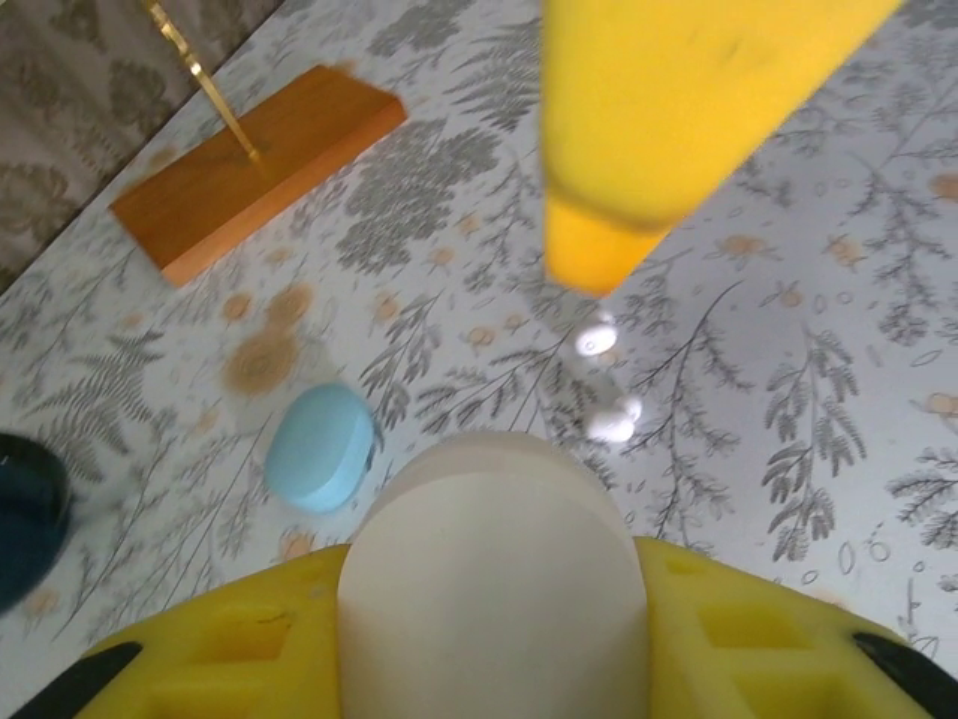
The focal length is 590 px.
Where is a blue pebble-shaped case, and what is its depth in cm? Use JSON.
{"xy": [319, 445], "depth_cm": 25.9}
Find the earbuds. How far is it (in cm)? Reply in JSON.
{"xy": [611, 420], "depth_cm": 24.6}
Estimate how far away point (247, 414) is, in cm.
31.4
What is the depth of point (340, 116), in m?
0.440
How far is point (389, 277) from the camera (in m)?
0.348
